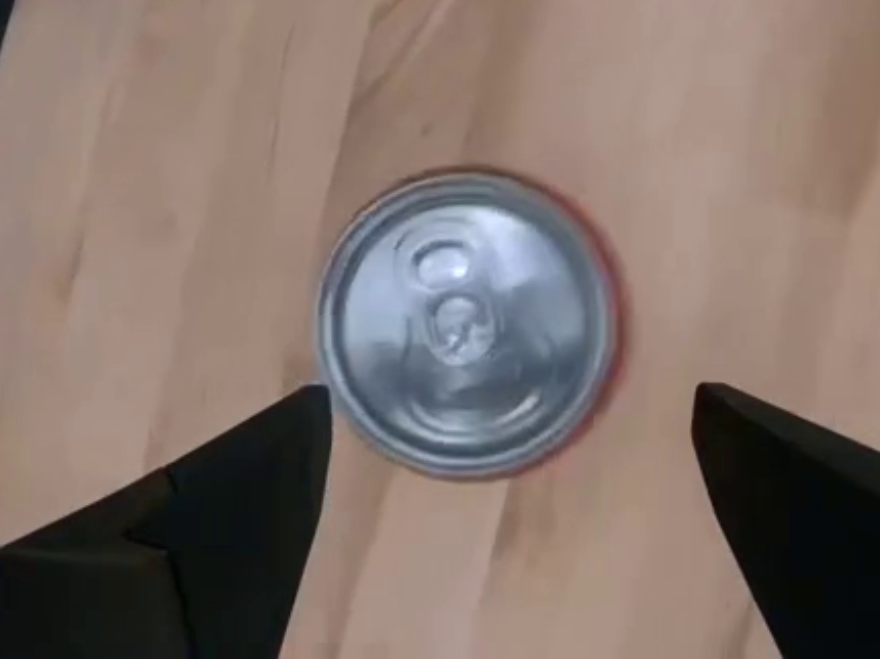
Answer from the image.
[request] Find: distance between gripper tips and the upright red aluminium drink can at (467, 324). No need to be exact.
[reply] 5 in
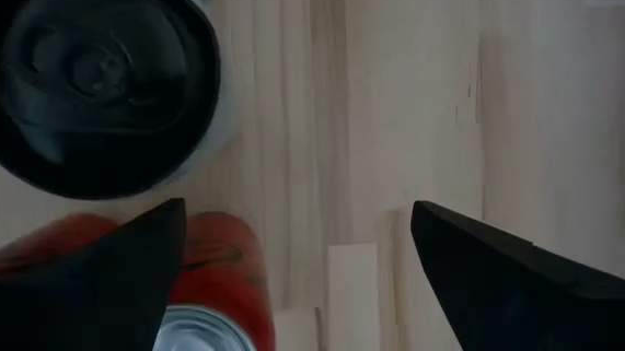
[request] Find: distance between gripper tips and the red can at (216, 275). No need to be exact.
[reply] 2 in
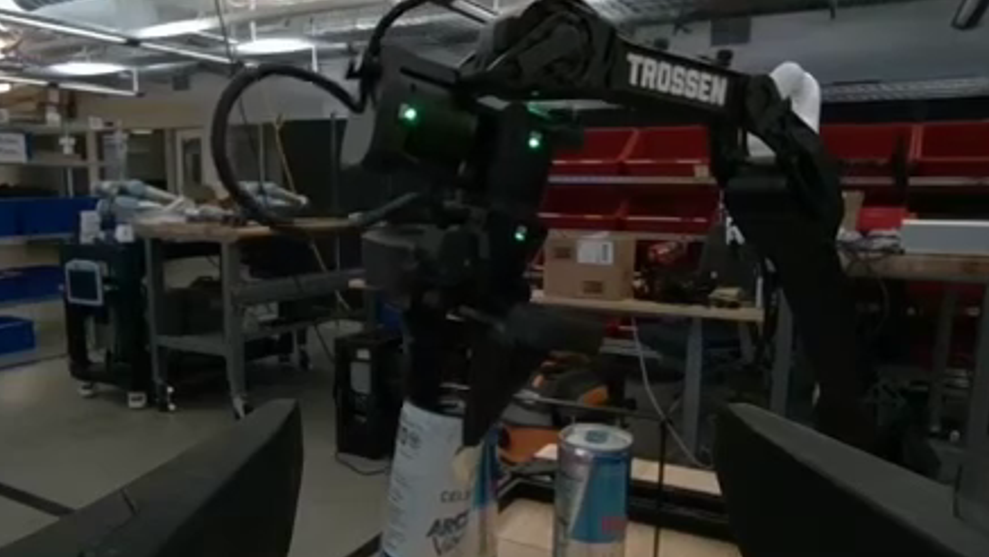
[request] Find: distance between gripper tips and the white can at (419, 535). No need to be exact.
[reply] 15 in
